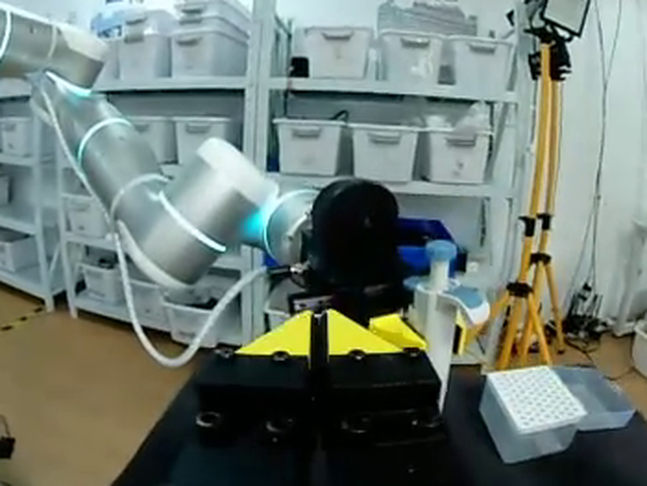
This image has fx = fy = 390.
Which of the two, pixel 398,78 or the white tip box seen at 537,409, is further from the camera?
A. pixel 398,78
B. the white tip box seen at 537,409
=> A. pixel 398,78
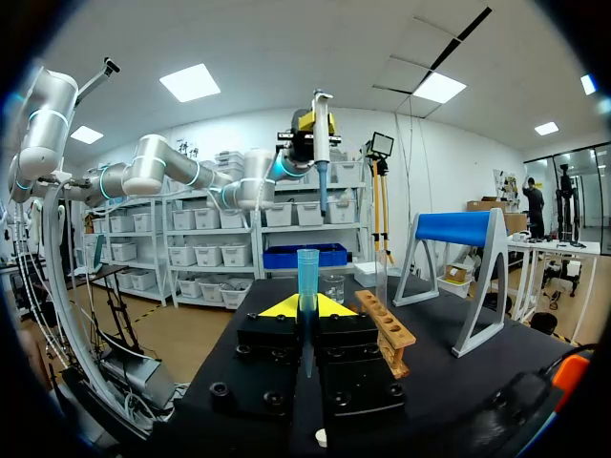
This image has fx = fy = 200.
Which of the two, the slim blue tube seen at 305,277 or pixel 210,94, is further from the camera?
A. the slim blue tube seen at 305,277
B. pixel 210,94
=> B. pixel 210,94
